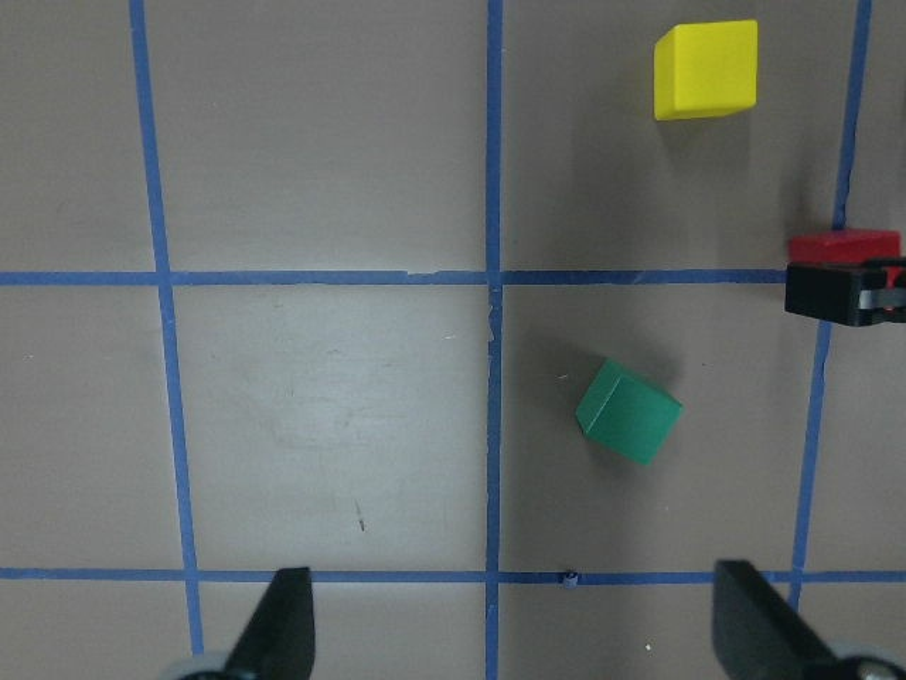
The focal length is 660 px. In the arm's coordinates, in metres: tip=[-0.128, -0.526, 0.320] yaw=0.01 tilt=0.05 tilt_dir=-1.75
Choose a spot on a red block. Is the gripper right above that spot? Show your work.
Red block: pixel (854, 247)
Going straight down, the gripper lands at: (481, 348)
Offset right in the image ≈ 0.236 m
Offset up in the image ≈ 0.070 m
Image right, in the arm's axes = (cos(yaw), sin(yaw)) = (cos(0.01), sin(0.01)) = (1.000, 0.010)
Image up, in the arm's axes = (-sin(yaw), cos(yaw)) = (-0.010, 1.000)
Move = offset right × image right + offset up × image up = 0.236 × (1.000, 0.010) + 0.070 × (-0.010, 1.000) = (0.235, 0.072) m
Target = tip + move = (-0.128, -0.526) + (0.235, 0.072) = (0.107, -0.454) m
Length of the move = √(0.235² + 0.072²) = 0.246 m
Lined up (within 0.02 m)? 0.246 ≥ 0.02, so no
